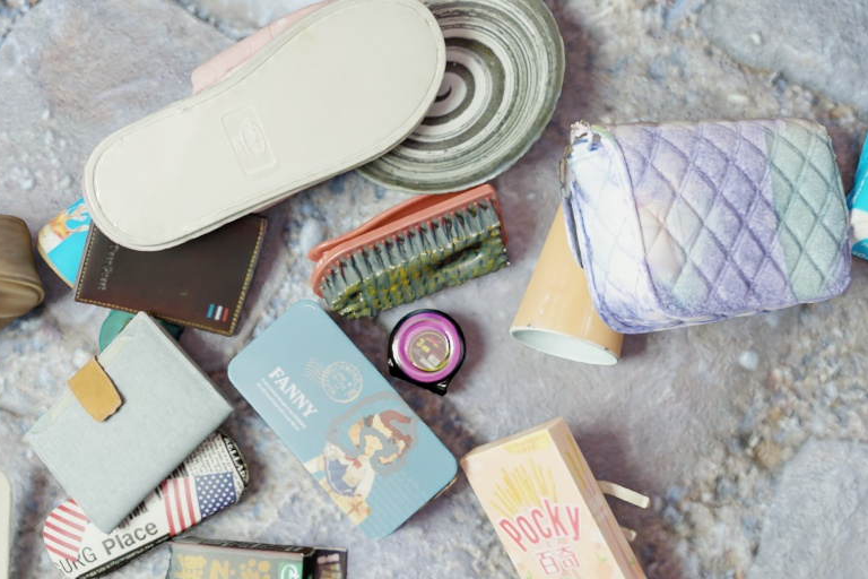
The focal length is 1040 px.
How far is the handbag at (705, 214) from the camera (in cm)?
68.2
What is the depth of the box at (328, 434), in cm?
75.1
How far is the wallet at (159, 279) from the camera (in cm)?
74.9
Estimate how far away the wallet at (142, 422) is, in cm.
74.3
